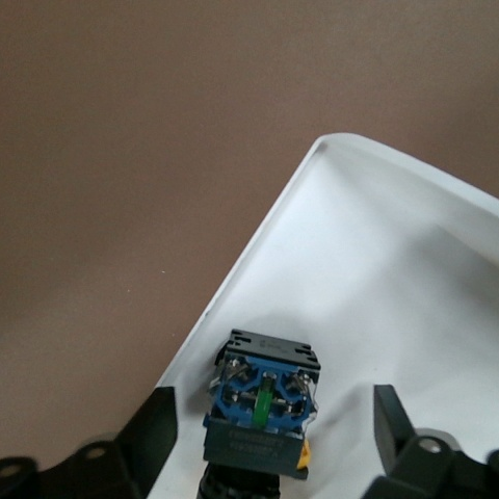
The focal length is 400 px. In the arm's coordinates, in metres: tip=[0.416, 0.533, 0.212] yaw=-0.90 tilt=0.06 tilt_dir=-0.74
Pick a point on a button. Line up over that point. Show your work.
Button: pixel (261, 400)
Going straight down, the gripper lands at: (274, 397)
Offset right in the image ≈ -0.004 m
Offset up in the image ≈ 0.016 m
Image right, in the arm's axes = (cos(yaw), sin(yaw)) = (cos(-0.90), sin(-0.90)) = (0.622, -0.783)
Image up, in the arm's axes = (-sin(yaw), cos(yaw)) = (0.783, 0.622)
Move = offset right × image right + offset up × image up = -0.004 × (0.622, -0.783) + 0.016 × (0.783, 0.622) = (0.010, 0.013) m
Target = tip + move = (0.416, 0.533) + (0.010, 0.013) = (0.426, 0.546) m
Length of the move = √(0.010² + 0.013²) = 0.016 m
Already lined up (within 0.02 m)? 0.016 < 0.02, so yes
